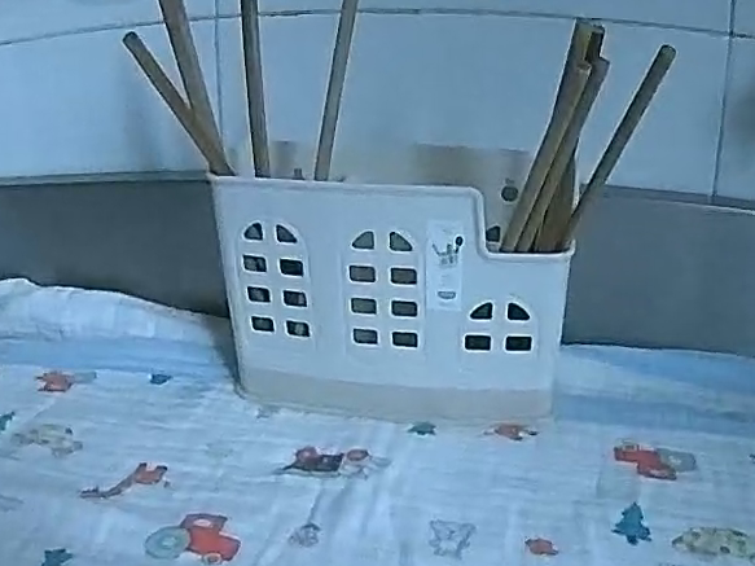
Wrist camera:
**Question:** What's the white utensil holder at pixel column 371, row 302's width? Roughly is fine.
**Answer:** 186 millimeters.

